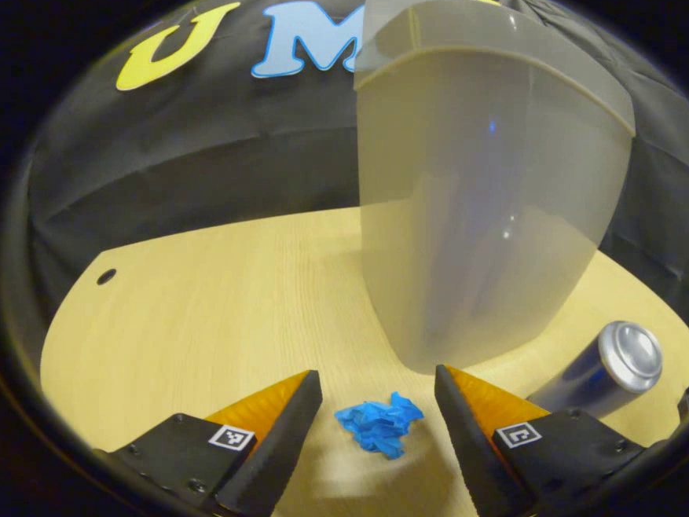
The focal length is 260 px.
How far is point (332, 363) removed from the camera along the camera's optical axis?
0.754 feet

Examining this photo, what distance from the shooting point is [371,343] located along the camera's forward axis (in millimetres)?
249

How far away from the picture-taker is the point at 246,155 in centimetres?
53.6

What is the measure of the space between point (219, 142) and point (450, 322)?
0.634m

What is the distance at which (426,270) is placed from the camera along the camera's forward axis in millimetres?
139

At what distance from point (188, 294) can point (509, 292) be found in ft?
1.305

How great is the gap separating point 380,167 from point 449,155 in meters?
0.088

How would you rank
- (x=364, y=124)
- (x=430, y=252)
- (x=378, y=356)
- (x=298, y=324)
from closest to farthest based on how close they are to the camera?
(x=430, y=252)
(x=364, y=124)
(x=378, y=356)
(x=298, y=324)

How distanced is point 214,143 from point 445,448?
730 millimetres

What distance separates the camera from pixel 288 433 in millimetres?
85

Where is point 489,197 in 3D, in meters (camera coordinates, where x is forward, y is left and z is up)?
(0.097, -0.064, 0.032)

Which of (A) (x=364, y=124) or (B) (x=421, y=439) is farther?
(A) (x=364, y=124)

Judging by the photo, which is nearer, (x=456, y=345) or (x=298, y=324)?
(x=456, y=345)

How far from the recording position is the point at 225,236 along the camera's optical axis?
0.486 meters

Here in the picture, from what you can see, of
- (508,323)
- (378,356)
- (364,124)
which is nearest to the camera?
(508,323)

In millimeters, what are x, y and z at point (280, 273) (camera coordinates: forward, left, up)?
(369, 96, -24)

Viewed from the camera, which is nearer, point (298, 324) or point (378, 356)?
point (378, 356)

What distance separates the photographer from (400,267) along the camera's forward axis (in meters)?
0.172

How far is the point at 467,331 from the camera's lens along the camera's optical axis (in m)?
0.158

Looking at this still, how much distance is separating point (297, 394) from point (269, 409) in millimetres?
22

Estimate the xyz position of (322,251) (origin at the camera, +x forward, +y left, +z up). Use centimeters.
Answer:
(41.5, 3.7, 1.3)

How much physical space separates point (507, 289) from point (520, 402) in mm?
82

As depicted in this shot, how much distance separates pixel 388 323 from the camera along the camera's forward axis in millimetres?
236
